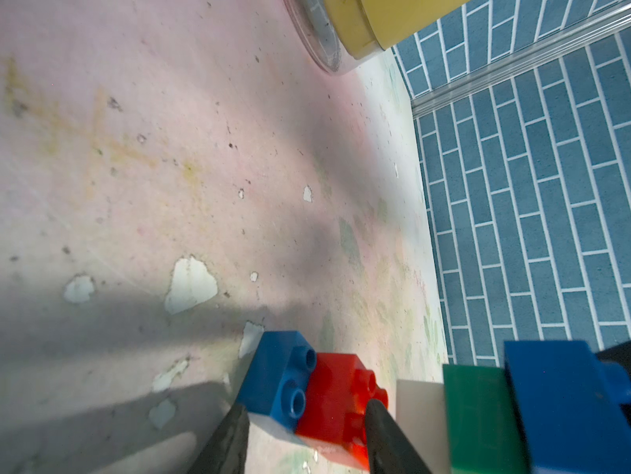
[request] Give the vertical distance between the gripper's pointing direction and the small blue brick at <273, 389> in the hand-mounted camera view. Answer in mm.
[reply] Jog 6 millimeters up.
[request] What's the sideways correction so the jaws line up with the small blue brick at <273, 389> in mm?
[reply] Should be 12 millimeters left.
